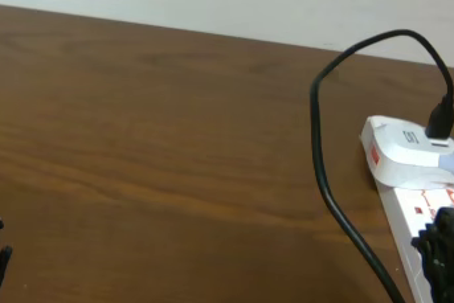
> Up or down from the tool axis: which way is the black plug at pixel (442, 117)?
Down
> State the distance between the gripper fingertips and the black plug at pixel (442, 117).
Approximately 11.9 inches
